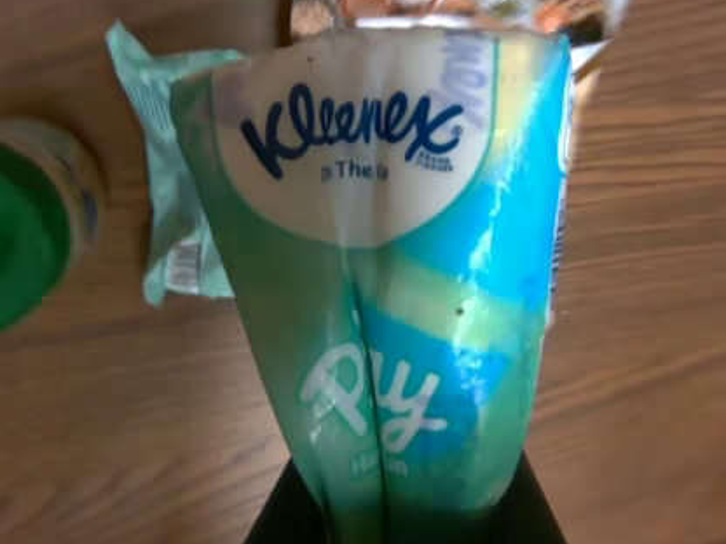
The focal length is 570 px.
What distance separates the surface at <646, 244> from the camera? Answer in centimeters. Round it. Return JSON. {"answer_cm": 33}
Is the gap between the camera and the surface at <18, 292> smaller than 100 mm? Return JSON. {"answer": false}
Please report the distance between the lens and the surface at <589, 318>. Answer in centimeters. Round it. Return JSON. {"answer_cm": 34}
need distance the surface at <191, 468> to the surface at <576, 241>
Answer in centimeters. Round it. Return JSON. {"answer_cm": 26}
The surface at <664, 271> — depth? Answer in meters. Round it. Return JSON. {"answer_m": 0.33}
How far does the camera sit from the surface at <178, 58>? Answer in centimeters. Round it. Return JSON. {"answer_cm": 23}
